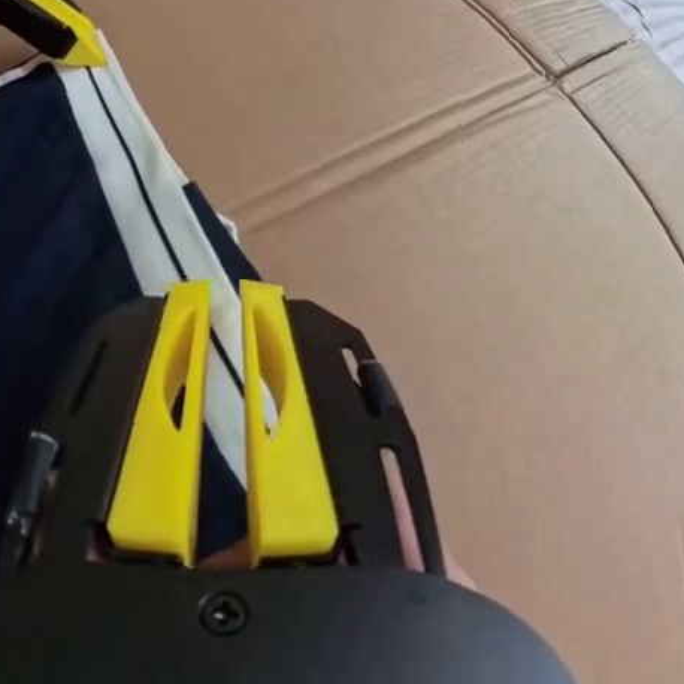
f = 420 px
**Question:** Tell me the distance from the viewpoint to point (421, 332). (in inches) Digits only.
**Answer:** 20.0

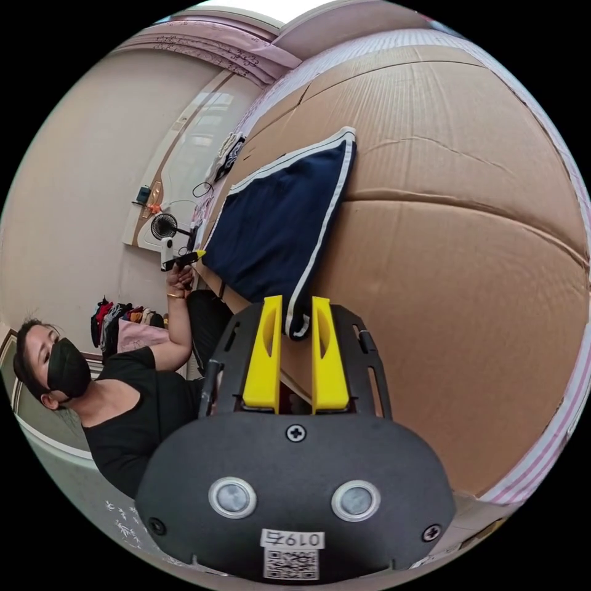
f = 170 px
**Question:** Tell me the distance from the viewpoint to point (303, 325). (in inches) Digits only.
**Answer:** 17.5

